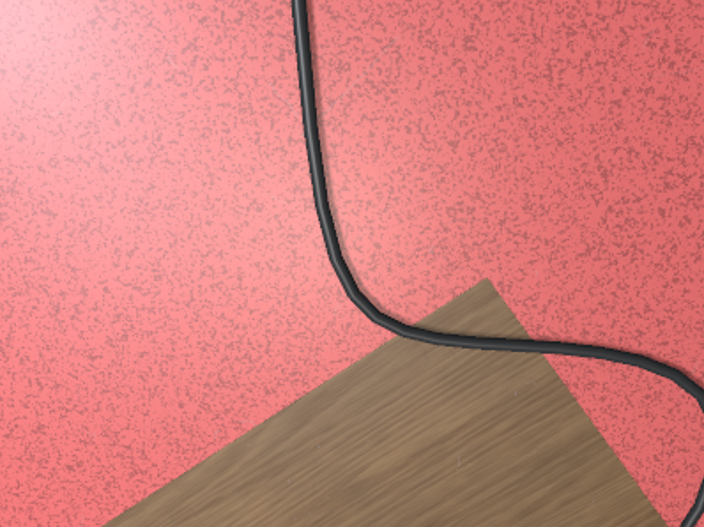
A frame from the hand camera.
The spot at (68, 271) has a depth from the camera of 397 millimeters.
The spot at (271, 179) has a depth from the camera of 376 millimeters.
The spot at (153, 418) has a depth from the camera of 420 millimeters.
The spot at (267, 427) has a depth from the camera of 417 millimeters.
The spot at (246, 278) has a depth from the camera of 392 millimeters.
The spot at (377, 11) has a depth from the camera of 349 millimeters.
